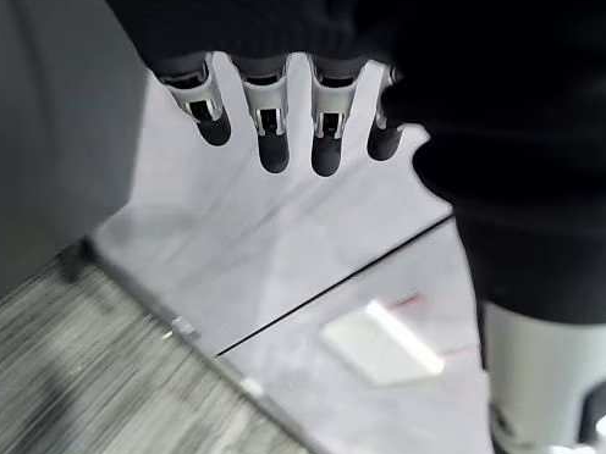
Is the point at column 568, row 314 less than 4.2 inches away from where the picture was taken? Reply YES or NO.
YES
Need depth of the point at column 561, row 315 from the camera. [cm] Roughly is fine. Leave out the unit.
7
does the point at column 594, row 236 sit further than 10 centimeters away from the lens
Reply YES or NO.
NO
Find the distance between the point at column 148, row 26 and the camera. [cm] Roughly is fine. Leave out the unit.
8
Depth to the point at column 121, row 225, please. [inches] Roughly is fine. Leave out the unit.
25
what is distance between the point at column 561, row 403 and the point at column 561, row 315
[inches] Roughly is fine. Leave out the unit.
1
